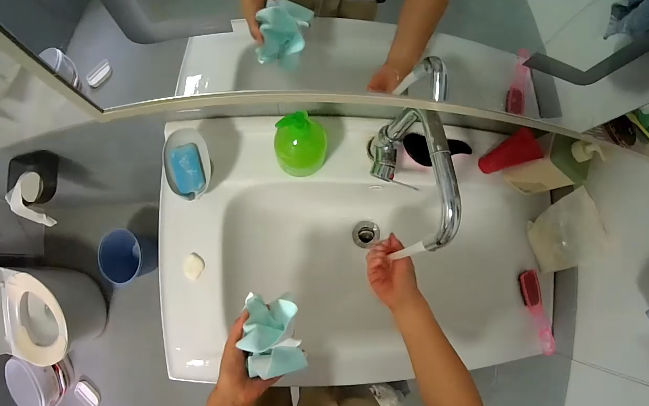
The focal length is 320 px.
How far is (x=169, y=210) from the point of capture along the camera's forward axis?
1.743ft

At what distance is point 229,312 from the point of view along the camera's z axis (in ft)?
1.740

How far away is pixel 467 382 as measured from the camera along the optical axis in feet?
1.185

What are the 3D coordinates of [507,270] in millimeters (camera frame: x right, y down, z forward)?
(369, 130, 567)

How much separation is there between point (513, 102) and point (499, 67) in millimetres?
94

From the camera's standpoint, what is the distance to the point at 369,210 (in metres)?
0.717

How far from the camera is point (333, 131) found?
0.568 m

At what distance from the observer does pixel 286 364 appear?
407mm

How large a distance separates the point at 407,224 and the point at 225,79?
50.6 centimetres

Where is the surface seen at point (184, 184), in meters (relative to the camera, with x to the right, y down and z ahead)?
(-0.225, -0.034, 0.487)

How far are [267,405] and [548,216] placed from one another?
717 millimetres

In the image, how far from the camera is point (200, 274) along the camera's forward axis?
52.9 centimetres

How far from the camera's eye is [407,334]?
17.50 inches

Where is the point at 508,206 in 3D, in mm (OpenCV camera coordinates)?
(370, -1, 576)

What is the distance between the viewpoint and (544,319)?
20.53 inches

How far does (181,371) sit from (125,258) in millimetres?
794

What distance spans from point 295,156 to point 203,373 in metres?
0.419
